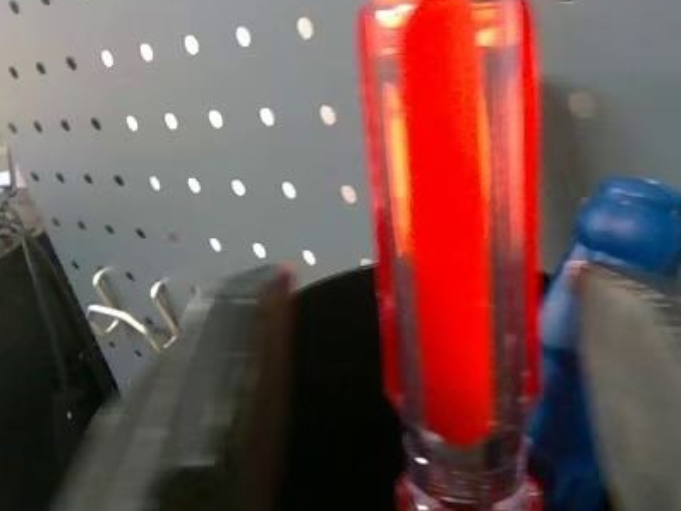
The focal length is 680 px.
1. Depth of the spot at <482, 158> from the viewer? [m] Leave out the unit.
0.089
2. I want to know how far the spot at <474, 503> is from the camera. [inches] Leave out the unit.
4.1
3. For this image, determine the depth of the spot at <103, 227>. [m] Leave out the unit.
0.309
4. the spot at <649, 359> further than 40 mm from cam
Yes.
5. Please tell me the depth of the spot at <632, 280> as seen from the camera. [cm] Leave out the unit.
9.8
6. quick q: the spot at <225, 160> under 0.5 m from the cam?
Yes.
